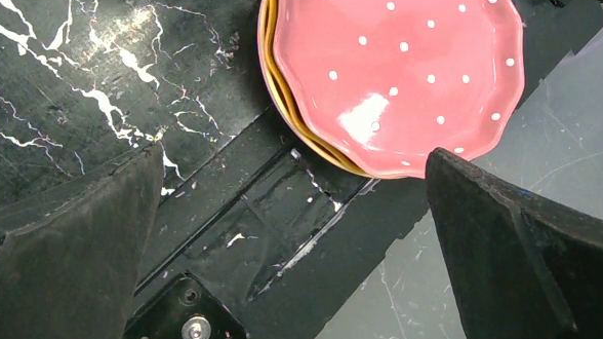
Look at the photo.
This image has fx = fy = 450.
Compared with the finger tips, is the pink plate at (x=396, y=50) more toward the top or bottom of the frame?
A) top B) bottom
A
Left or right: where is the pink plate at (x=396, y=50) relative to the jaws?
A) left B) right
B
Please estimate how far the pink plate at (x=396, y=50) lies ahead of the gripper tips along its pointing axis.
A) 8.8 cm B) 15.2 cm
B
